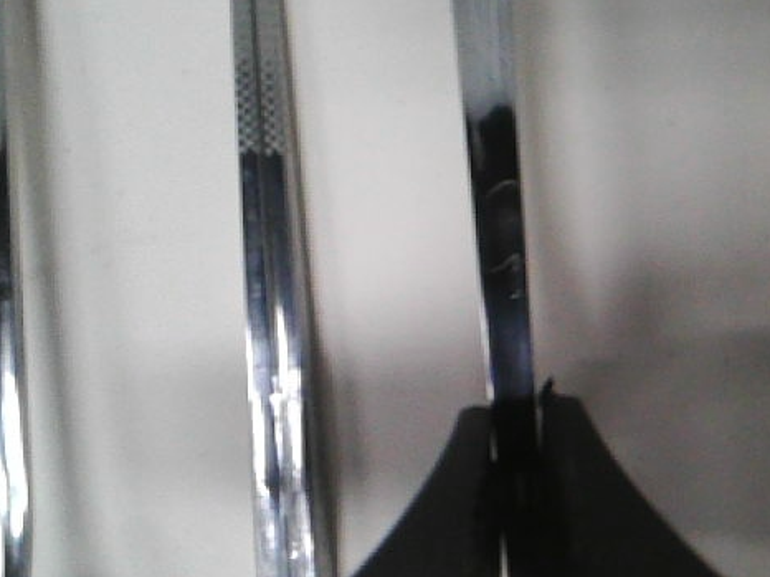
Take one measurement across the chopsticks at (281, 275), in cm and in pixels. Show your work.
Physical span ~ 1.1 cm
Opposite edges: (243, 277), (307, 274)
Span in pixels = sqrt((307 - 243)**2 + (277 - 274)**2) = 64 px
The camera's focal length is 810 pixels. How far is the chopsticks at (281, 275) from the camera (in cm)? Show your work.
Distance = focal length * physical span / span in pixels = 810 * 1.1 / 64 = 13.9 cm
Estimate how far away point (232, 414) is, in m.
0.14
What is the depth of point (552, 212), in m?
0.13
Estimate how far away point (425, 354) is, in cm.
13.7
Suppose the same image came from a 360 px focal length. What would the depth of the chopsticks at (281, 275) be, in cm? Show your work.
Distance = focal length * physical span / span in pixels = 360 * 1.1 / 64 = 6.2 cm
